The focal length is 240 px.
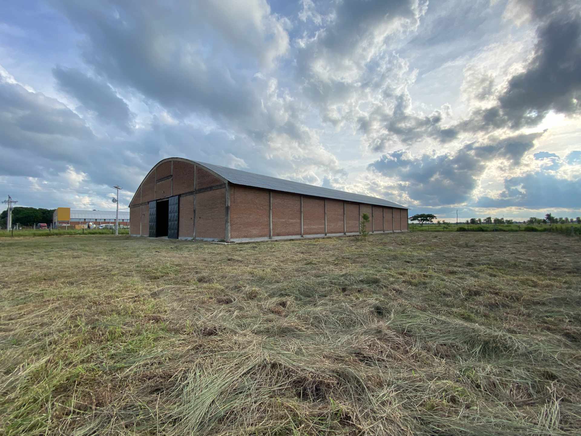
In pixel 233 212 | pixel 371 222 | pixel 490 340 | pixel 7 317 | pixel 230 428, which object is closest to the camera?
pixel 230 428

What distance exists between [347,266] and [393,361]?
4930mm

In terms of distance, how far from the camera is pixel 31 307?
3.61 metres

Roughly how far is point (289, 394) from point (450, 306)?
3318 mm

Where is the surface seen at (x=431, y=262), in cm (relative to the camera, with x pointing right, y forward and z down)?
(456, 772, 145)

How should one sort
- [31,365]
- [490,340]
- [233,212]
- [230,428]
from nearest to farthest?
[230,428] < [31,365] < [490,340] < [233,212]

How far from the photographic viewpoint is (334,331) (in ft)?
9.64

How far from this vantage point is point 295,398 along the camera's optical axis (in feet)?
5.74

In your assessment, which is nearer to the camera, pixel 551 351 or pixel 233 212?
pixel 551 351

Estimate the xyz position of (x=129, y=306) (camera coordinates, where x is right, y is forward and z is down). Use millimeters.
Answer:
(-2447, 3605, 1346)

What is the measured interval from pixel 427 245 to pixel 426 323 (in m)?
13.0

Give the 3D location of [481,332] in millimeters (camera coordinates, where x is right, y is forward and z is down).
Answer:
(2190, 2730, 1318)

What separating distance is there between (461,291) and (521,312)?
99cm

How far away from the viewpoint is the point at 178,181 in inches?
825

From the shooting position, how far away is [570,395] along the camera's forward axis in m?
1.82

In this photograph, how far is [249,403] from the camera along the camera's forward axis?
67.3 inches

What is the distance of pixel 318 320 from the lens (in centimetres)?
328

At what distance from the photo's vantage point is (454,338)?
8.89 feet

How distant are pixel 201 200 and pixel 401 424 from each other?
18.7 metres

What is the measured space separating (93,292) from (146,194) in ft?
82.0

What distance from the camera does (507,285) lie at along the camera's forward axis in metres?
4.90

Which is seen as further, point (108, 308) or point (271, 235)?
point (271, 235)

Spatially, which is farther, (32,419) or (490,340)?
(490,340)
